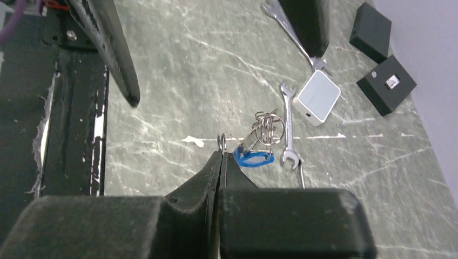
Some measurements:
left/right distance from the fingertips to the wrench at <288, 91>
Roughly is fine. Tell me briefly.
Roughly 11 cm right.
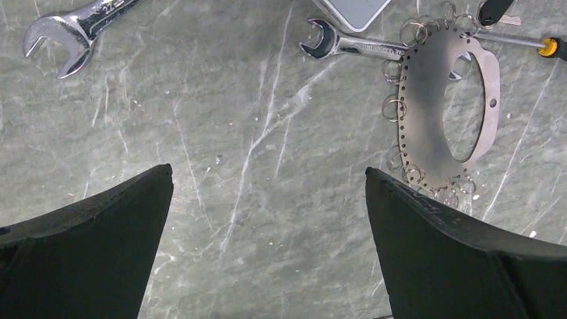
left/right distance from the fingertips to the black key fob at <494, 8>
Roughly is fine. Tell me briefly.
Roughly 21 cm right.
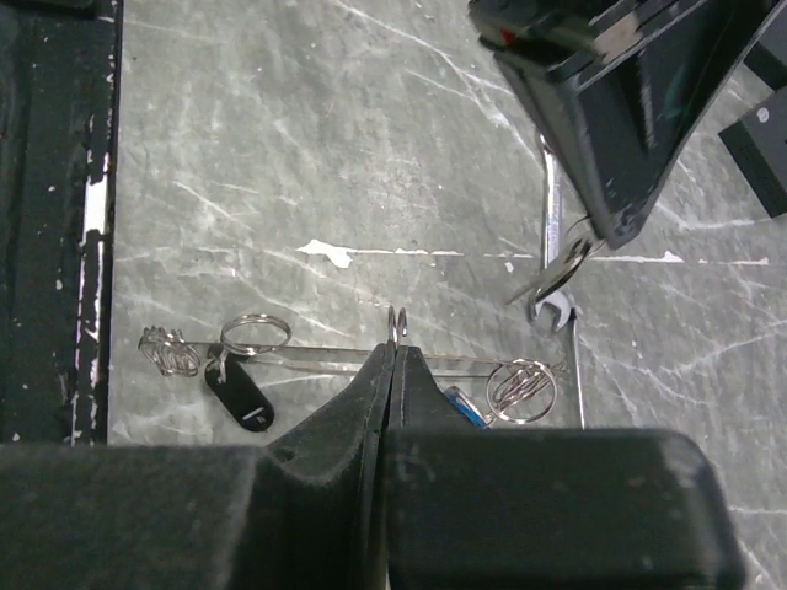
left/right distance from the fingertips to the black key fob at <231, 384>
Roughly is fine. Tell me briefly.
Roughly 10 cm left.
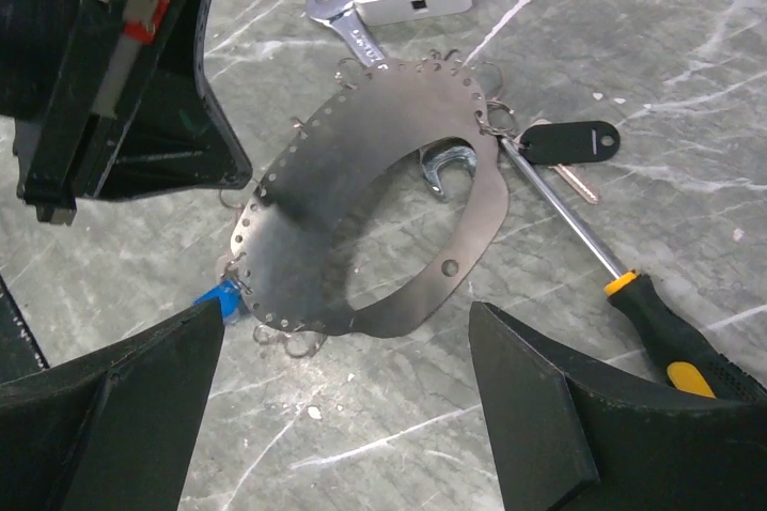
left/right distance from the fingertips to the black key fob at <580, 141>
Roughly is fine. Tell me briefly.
Roughly 12 cm right.
